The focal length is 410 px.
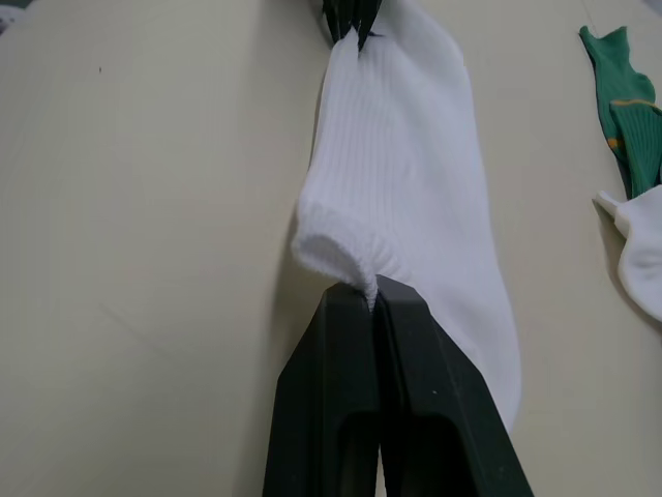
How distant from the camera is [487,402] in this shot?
0.061 meters

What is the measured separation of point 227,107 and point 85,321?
87mm

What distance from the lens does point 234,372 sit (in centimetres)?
10.6

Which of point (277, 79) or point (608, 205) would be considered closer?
point (277, 79)

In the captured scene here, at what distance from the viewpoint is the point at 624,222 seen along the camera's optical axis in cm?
23.7

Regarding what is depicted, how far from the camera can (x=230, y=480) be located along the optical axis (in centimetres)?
9.6

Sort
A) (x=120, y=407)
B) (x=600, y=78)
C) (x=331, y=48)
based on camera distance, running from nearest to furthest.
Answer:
(x=120, y=407) < (x=331, y=48) < (x=600, y=78)

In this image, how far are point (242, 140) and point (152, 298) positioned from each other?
0.064m

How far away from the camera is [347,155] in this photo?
145 mm

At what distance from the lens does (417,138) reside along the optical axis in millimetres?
170

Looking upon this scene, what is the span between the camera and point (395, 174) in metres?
0.152

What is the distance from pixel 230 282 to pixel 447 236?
0.080 meters

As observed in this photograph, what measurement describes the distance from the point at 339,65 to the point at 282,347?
122 mm

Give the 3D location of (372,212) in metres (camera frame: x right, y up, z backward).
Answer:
(0.014, 0.011, -0.132)

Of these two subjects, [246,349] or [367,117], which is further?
[367,117]

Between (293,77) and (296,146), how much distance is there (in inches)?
1.54

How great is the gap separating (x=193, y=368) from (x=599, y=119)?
1.208 ft

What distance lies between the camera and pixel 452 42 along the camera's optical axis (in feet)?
0.711

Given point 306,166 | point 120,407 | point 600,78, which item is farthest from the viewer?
point 600,78

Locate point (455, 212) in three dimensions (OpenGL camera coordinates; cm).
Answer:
(4.9, 1.3, -15.8)

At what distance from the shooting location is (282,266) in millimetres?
123

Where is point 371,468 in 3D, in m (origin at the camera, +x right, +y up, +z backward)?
(0.006, -0.034, -0.061)

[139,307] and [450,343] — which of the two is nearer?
[450,343]
